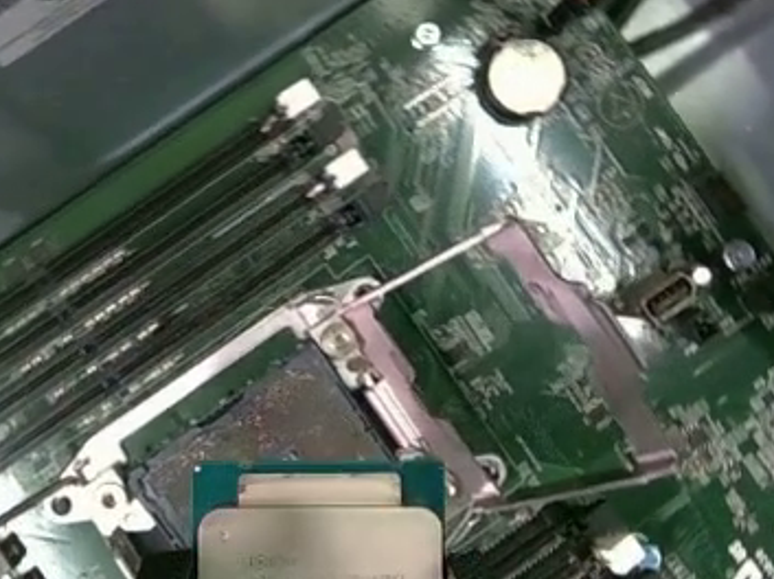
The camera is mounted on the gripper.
> Which edge of the image, right or left, should be trimmed inward to remove the round battery at x=525, y=75 while keeping the socket at x=279, y=437?
right
> For an arm entering from the right edge of the camera's view, which of the socket at x=279, y=437 or the round battery at x=525, y=75 is first in line?
the round battery
